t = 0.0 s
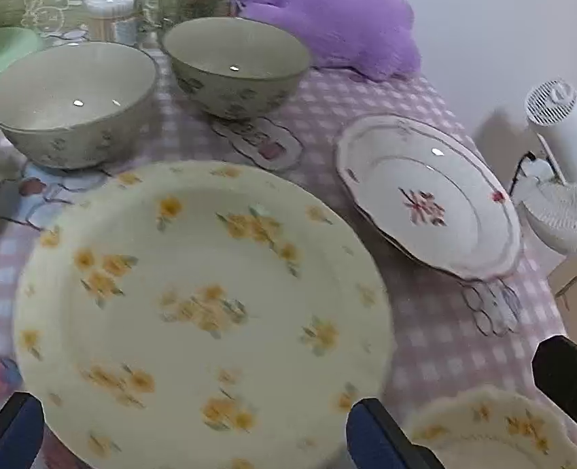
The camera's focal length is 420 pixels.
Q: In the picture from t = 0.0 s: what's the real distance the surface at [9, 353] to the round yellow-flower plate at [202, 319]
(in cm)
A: 11.8cm.
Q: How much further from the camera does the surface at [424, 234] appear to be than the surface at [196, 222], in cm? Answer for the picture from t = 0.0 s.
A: 6.0cm.
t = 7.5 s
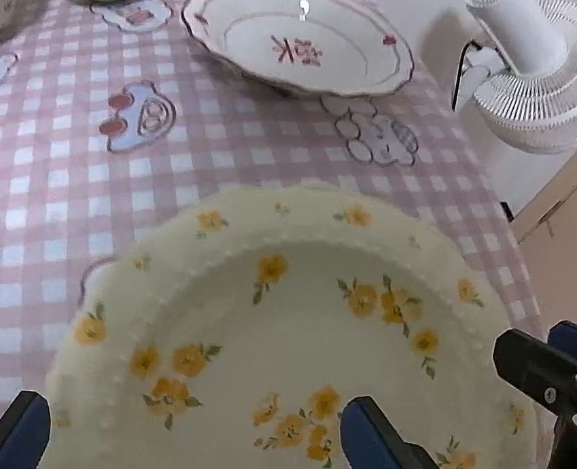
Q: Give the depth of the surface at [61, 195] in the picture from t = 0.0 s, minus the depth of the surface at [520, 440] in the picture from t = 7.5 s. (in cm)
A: 12.2cm.
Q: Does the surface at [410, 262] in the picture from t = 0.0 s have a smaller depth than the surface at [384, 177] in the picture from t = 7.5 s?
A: No.
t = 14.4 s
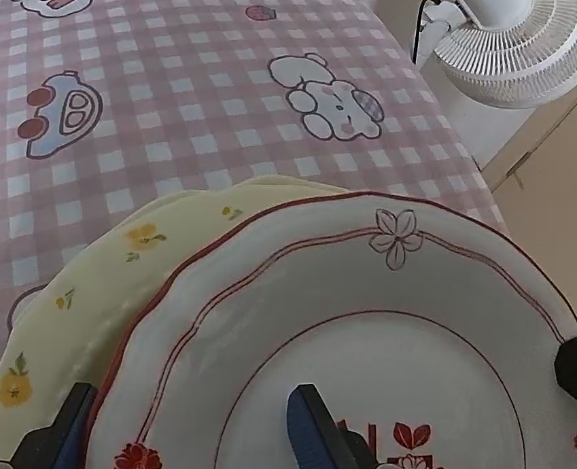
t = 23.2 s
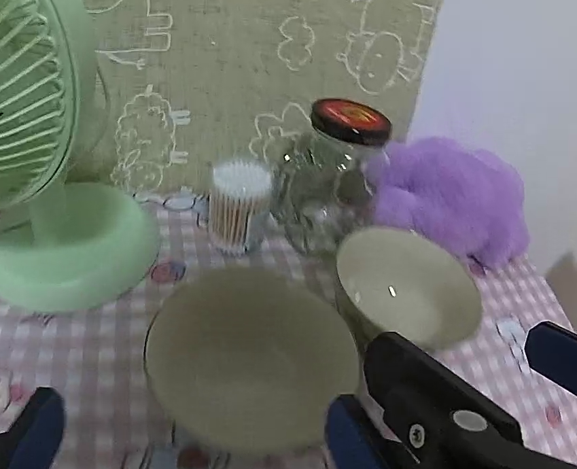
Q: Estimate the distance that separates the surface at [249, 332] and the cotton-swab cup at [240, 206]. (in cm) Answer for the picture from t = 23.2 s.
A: 12.6cm.
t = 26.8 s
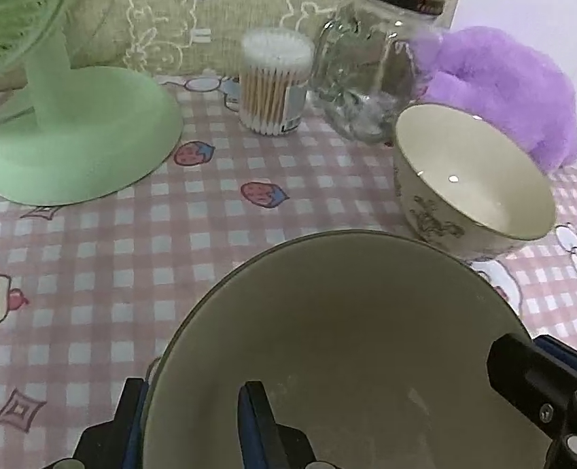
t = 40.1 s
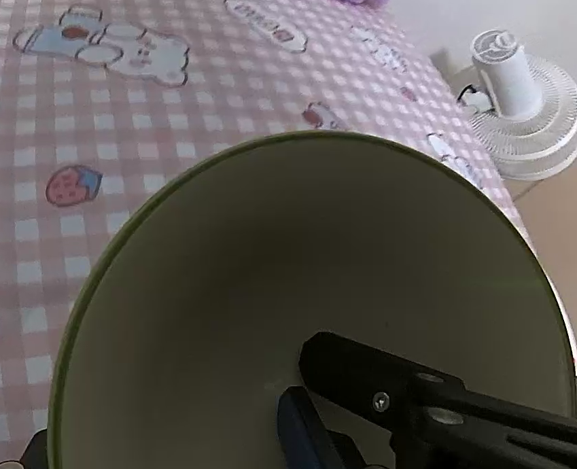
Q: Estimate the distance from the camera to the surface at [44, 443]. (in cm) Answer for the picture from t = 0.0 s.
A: 16.9cm.
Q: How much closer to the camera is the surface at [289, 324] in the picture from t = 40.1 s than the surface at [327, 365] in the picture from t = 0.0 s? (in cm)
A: 9.2cm.
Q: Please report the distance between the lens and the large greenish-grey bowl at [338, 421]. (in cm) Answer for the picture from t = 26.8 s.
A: 14.1cm.
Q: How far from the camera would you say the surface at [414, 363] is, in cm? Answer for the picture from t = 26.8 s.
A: 13.9cm.
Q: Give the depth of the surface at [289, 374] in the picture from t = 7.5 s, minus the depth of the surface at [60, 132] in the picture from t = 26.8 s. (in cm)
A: -10.6cm.
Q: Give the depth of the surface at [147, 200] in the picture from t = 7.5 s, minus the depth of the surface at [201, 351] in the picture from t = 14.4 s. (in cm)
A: 10.7cm.
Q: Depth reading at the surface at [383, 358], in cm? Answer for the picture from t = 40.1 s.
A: 10.6cm.
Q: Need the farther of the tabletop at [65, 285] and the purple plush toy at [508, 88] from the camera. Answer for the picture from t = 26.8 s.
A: The purple plush toy.
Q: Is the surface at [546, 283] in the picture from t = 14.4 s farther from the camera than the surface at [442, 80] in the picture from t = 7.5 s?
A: No.
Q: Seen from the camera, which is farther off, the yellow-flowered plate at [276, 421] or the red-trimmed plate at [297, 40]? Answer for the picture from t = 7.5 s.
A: The red-trimmed plate.
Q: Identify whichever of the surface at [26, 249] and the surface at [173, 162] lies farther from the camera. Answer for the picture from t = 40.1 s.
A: The surface at [173, 162].
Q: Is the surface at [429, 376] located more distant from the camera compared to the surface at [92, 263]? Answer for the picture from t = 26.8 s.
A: No.
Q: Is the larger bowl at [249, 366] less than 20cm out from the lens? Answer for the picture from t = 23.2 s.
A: No.
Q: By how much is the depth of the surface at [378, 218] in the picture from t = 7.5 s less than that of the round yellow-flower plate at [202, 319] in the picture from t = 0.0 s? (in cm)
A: 4.5cm.
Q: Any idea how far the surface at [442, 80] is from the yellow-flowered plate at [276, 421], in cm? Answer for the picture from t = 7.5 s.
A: 81.4cm.
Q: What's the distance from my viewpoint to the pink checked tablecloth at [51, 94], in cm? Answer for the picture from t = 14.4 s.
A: 20.4cm.
